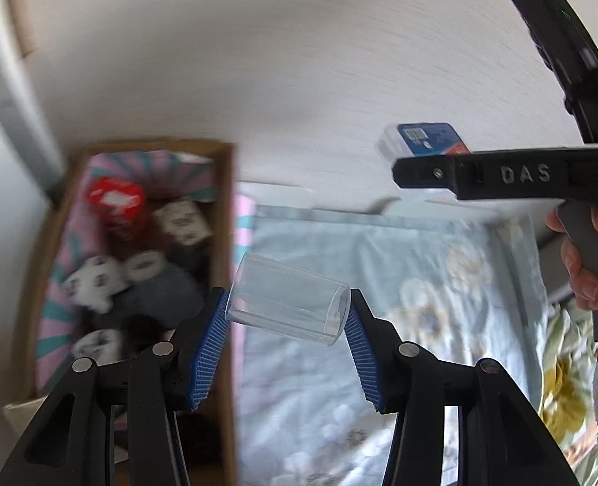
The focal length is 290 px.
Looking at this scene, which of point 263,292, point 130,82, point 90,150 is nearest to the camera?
point 263,292

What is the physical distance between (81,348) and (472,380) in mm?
278

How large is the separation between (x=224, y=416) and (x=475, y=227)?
0.463 m

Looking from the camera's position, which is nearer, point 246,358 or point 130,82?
point 130,82

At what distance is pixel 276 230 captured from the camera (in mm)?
347

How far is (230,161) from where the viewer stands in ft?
0.843

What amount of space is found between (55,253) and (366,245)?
351 mm

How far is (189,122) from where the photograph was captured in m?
0.233

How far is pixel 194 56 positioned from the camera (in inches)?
6.84

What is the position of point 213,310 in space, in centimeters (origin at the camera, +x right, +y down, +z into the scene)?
(-3.1, 2.5, 9.8)

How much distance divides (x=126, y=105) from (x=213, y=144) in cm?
9.5

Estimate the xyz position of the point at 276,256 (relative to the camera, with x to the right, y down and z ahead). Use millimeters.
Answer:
(-27, 15, 332)

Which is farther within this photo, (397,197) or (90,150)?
(397,197)

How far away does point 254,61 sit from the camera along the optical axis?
0.606 ft

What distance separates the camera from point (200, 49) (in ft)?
0.554

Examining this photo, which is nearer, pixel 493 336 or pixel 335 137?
pixel 335 137

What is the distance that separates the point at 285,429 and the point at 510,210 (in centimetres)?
48.3

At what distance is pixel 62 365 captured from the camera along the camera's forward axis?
0.172m

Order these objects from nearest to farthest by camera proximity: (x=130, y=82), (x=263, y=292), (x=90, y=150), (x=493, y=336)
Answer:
(x=263, y=292) → (x=130, y=82) → (x=90, y=150) → (x=493, y=336)

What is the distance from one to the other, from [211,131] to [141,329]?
192 mm

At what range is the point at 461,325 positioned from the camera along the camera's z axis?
333 mm

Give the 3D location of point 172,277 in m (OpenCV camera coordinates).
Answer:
(-0.114, 0.032, 0.240)

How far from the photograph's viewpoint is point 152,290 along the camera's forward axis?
23.0 centimetres
